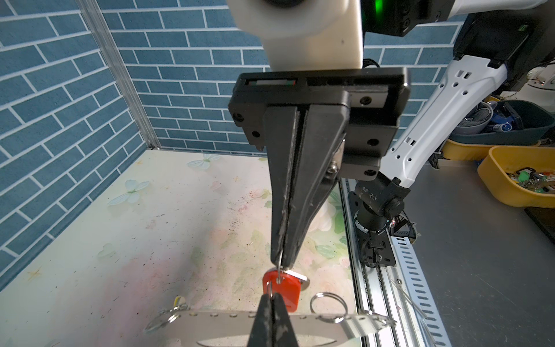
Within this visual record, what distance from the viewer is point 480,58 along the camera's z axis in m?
0.272

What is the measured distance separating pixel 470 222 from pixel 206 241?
649 mm

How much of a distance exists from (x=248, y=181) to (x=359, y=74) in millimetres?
525

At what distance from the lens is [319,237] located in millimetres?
468

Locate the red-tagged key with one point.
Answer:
(285, 291)

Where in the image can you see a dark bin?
(510, 126)

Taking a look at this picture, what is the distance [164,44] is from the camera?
57.2 centimetres

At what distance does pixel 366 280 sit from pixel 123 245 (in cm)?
55.6

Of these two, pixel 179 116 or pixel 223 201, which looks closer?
pixel 223 201

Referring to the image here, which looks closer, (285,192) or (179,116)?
(285,192)

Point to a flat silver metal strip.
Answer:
[210,324]

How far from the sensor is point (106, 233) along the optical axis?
1.616ft

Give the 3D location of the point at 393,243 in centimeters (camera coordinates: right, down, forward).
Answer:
(28.5, 11.5, 44.6)

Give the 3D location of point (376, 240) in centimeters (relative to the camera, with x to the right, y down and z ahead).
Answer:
(23.8, 10.6, 43.3)

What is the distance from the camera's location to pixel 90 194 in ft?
1.926

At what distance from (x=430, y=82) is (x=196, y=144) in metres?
0.798

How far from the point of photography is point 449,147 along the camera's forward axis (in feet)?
1.991

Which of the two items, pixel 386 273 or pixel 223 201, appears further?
pixel 223 201

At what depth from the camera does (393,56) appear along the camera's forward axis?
511 mm

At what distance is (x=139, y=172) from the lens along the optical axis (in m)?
0.659
